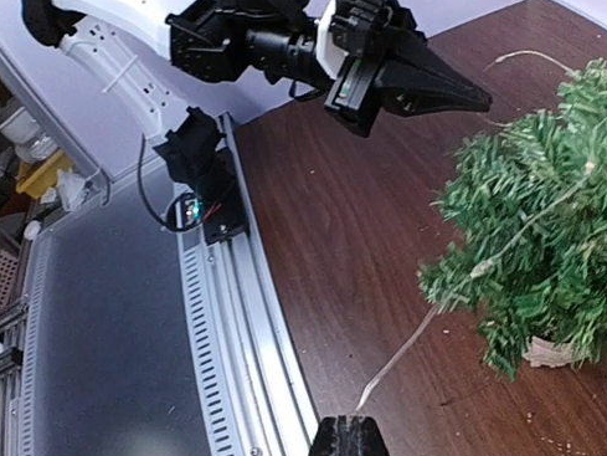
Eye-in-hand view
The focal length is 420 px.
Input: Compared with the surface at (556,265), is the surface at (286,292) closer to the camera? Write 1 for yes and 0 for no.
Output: 0
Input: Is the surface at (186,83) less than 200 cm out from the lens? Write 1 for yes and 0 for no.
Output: 1
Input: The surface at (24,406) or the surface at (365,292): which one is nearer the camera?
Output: the surface at (365,292)
